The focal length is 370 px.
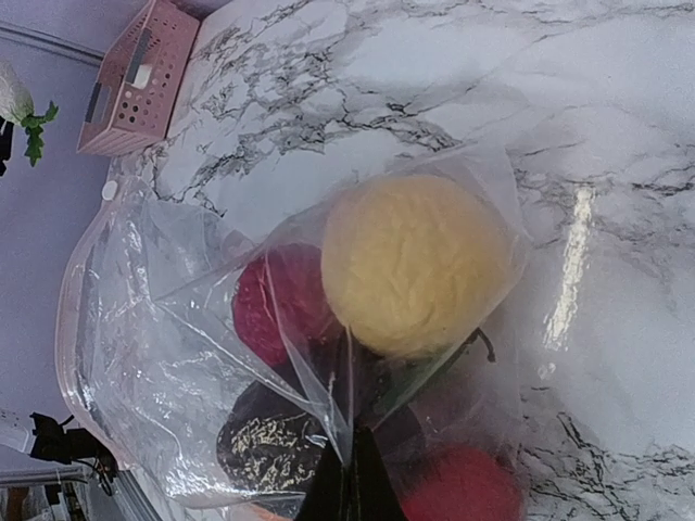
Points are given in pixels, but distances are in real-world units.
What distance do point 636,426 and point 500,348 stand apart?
7.8cm

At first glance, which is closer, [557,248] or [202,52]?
[557,248]

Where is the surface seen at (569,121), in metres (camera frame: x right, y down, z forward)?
(0.112, -0.066, 0.149)

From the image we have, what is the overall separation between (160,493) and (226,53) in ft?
1.825

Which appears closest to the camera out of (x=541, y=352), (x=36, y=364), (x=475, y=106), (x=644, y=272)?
(x=644, y=272)

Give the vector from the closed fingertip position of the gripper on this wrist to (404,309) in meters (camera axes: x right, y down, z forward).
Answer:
(0.021, -0.035, 0.028)

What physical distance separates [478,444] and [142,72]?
0.515 m

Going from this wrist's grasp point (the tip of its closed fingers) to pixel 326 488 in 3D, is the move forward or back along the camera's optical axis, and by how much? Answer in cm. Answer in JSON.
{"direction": "back", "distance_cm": 2.7}

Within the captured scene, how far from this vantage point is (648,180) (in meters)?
0.123

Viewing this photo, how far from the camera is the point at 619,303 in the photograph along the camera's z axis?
129 mm

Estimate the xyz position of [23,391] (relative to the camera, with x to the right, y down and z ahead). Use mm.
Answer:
(-729, 309, 614)

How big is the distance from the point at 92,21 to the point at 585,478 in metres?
0.854

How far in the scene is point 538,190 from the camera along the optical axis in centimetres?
15.9

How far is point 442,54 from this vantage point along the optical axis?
198 mm

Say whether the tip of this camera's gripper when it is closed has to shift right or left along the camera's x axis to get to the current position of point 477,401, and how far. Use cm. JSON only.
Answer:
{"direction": "right", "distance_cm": 6.7}

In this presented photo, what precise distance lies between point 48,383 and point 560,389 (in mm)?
971

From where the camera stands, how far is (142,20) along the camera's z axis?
1.449 ft

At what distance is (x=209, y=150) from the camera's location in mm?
361

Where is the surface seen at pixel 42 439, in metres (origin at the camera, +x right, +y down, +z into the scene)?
(-0.528, 0.324, 0.468)

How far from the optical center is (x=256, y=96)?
0.317 meters

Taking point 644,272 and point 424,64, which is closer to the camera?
point 644,272

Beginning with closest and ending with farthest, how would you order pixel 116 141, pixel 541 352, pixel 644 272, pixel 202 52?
pixel 644 272 → pixel 541 352 → pixel 202 52 → pixel 116 141

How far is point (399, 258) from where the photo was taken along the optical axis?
0.416 feet

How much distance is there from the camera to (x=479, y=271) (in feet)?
0.412

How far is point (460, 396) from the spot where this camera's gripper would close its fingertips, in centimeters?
9.5

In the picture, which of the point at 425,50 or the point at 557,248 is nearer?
the point at 557,248
